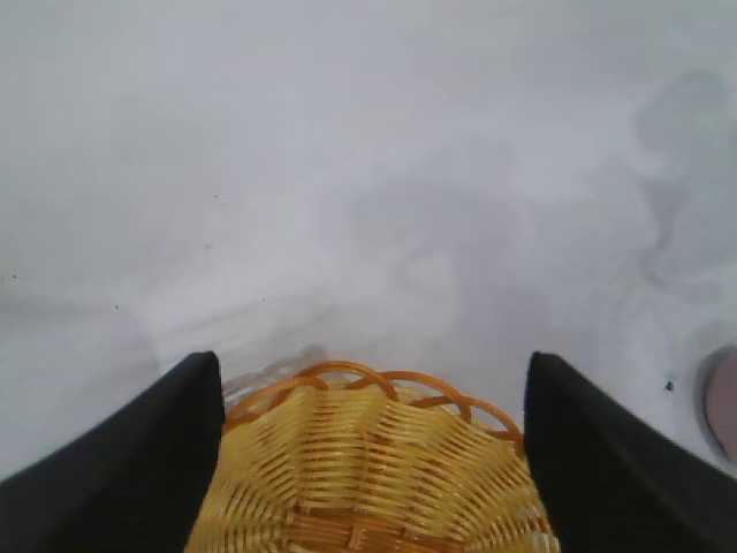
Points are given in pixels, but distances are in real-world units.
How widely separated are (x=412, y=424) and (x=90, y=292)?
136mm

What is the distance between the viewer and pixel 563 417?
10.5 centimetres

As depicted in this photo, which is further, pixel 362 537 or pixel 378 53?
pixel 378 53

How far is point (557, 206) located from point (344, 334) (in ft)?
0.469

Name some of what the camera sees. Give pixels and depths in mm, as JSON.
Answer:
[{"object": "basket", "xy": [367, 373], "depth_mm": 240}]

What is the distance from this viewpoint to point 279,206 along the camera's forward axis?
27.0cm

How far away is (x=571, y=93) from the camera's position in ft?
1.147

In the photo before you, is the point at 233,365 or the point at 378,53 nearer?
the point at 233,365

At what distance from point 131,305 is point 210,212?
0.051 metres

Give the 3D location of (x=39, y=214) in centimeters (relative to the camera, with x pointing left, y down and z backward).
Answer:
(13.1, -1.8, -23.4)

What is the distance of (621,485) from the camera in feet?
0.276

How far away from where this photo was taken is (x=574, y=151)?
0.340 meters

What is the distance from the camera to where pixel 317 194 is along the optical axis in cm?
27.8

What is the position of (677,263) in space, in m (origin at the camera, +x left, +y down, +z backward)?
(-0.172, 0.001, -0.342)

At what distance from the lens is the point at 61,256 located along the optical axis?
0.233 metres

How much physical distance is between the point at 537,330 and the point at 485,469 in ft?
0.298

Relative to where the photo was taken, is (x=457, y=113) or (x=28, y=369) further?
(x=457, y=113)

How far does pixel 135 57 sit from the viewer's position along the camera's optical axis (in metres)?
0.262
